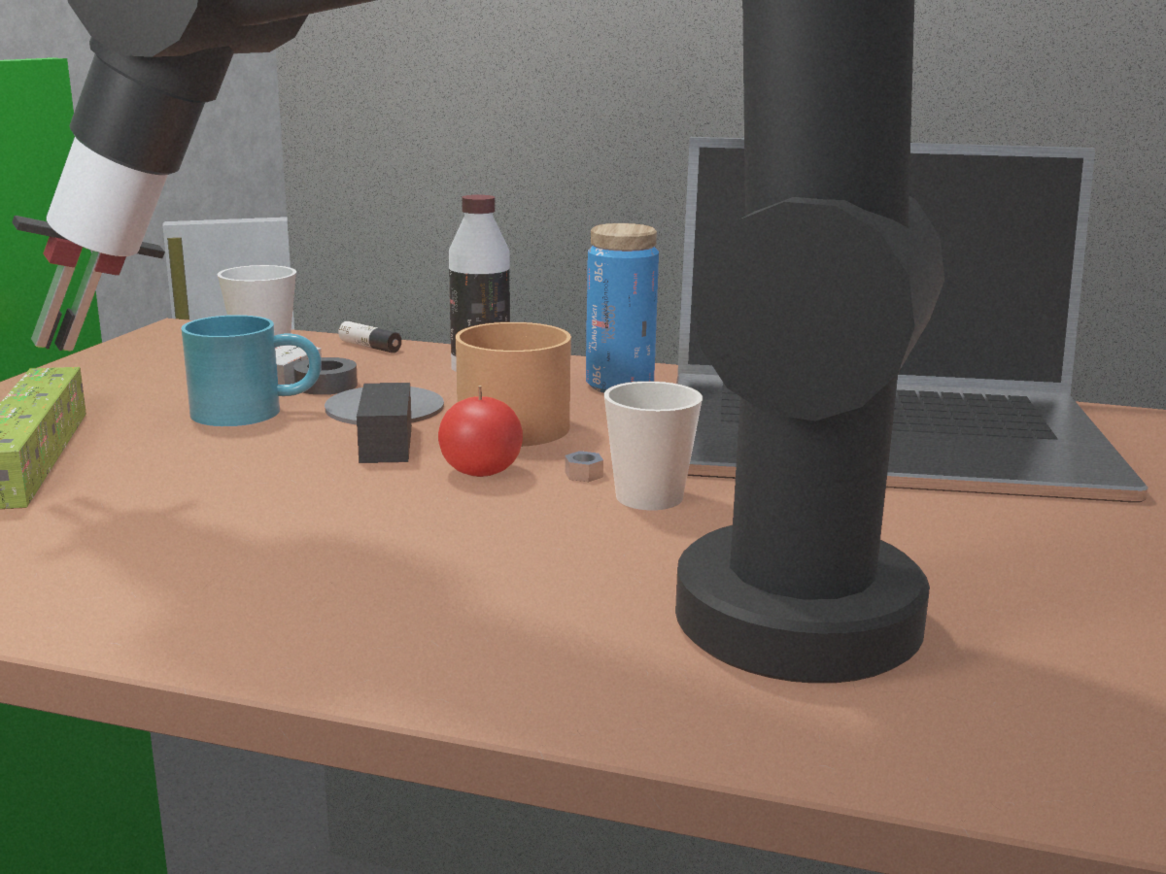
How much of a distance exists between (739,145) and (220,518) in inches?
21.93

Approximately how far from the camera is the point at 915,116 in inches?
51.59

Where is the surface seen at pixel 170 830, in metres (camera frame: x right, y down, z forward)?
(-0.669, 0.639, 1.945)

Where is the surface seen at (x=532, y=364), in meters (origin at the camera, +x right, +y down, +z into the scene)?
(-0.038, -0.056, 0.923)

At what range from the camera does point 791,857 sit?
165.9 cm

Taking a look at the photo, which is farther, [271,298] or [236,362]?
[271,298]

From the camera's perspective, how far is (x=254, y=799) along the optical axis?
6.643ft

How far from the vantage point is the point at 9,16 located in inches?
154.56

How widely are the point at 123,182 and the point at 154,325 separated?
0.544 metres

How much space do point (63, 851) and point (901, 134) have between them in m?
1.279

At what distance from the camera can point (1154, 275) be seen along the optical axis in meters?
1.295

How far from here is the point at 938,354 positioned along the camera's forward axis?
3.500ft

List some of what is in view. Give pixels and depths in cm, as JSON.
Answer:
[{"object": "nut", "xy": [584, 466], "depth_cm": 87.0}, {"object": "box", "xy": [37, 429], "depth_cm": 84.7}]

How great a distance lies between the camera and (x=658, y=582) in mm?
721

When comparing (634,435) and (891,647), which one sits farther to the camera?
(634,435)

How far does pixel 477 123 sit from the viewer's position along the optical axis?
1450 millimetres

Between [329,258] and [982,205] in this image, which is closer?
[982,205]

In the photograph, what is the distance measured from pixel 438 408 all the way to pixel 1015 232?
20.57 inches
